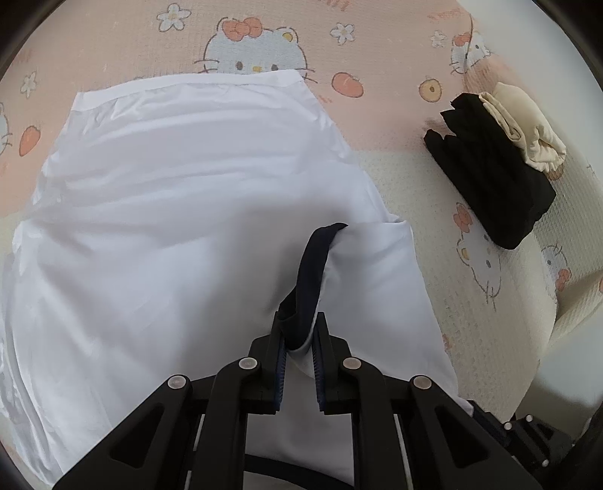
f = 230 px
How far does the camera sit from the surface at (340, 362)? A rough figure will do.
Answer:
7cm, roughly.
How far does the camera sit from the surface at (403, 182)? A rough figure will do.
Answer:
24cm, roughly.
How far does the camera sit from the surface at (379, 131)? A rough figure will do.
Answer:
30cm, roughly.
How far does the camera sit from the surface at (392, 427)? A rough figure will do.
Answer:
4cm, roughly.
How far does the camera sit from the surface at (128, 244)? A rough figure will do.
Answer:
13cm, roughly.
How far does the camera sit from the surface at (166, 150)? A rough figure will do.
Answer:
19cm, roughly.
